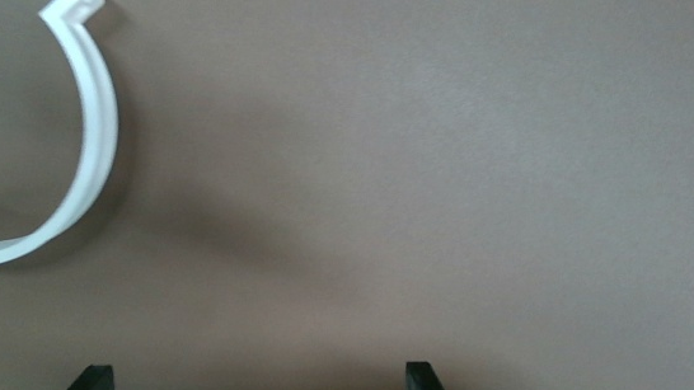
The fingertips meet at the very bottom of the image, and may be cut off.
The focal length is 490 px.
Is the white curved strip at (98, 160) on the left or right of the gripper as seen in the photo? left
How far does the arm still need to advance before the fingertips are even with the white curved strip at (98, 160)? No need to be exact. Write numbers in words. ninety-four millimetres
